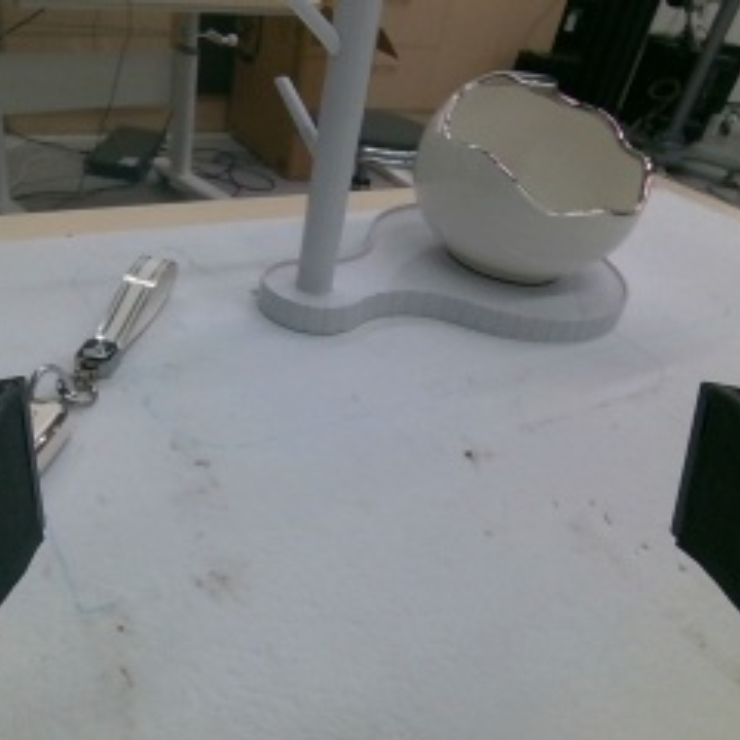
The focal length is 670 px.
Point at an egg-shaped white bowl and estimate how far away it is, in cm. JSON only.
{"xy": [522, 214], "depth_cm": 35.4}
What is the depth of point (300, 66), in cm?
220.5
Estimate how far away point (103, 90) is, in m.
1.882
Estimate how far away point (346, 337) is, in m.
0.352
